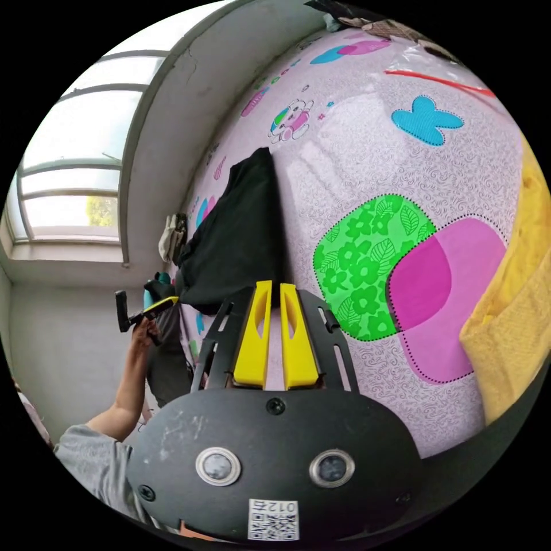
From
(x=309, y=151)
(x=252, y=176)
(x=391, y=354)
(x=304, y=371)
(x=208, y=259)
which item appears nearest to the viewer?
(x=304, y=371)

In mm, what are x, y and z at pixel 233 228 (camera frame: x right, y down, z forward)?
(-85, -111, 322)

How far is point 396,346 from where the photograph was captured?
0.422 feet

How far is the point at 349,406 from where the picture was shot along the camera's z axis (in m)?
0.043

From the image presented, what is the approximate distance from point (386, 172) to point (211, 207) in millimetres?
554

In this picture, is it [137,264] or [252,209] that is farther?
[137,264]

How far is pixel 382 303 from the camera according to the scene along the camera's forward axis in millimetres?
144

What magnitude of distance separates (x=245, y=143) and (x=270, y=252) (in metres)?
0.413

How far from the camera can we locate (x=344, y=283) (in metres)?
0.177

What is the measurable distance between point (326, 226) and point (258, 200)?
139 mm

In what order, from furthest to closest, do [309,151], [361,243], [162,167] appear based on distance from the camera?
1. [162,167]
2. [309,151]
3. [361,243]

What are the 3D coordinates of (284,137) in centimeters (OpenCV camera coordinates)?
(2.2, -30.4, 26.0)

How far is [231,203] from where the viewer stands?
340 mm

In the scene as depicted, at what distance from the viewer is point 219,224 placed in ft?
1.236

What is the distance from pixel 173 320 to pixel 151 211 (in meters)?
0.898

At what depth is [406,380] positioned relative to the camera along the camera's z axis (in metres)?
0.115

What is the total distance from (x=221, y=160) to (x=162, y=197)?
742mm

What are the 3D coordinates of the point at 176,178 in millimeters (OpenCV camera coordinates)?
(-661, -704, 849)

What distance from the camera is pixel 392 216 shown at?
0.442 feet

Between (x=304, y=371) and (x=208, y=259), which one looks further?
(x=208, y=259)

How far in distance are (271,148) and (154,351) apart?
0.775 metres

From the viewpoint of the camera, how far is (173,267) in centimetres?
113.5

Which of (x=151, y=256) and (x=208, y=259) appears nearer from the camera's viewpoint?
(x=208, y=259)
